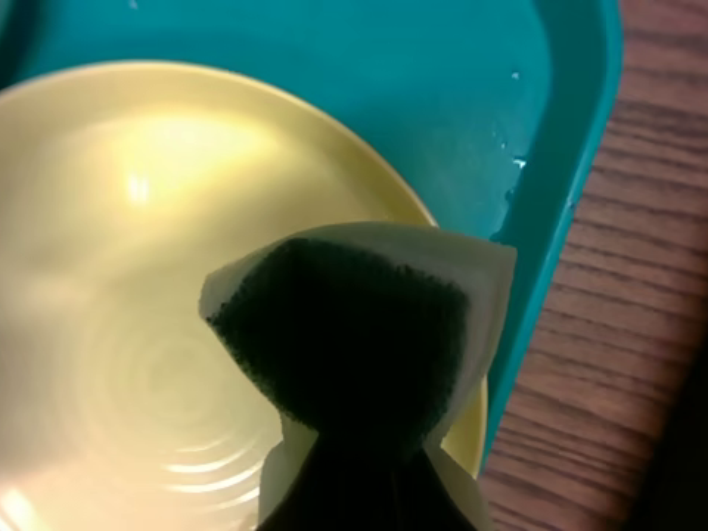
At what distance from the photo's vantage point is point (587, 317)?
15.3cm

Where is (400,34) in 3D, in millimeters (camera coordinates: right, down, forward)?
(14, -71, 145)

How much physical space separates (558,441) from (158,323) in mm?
137

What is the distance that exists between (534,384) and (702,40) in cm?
12.0

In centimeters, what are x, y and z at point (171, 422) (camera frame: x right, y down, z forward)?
(-5.9, 5.1, 15.6)

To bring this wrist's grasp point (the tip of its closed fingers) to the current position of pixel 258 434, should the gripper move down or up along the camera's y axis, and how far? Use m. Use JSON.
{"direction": "down", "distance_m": 0.021}

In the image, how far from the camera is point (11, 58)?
150 millimetres

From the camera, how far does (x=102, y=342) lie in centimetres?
15.3

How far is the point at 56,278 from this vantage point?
153 millimetres

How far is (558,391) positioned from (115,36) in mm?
181

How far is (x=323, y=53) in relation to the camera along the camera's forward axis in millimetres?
146

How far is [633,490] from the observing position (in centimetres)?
15.8

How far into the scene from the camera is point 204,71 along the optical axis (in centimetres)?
13.3

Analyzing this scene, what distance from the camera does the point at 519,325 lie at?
139mm

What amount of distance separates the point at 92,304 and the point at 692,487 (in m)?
0.19

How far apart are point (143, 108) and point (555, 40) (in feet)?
0.41

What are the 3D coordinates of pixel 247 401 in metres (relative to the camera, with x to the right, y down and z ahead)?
(-0.035, 0.044, 0.157)

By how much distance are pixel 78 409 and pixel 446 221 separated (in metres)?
0.13

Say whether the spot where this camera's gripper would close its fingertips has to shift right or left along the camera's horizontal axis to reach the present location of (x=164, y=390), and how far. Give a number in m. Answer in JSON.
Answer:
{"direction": "left", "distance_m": 0.063}

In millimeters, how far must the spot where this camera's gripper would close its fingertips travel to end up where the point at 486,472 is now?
85

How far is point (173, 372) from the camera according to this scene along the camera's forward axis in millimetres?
155

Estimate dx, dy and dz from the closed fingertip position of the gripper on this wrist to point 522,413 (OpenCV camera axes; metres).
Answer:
(0.054, 0.015, 0.062)
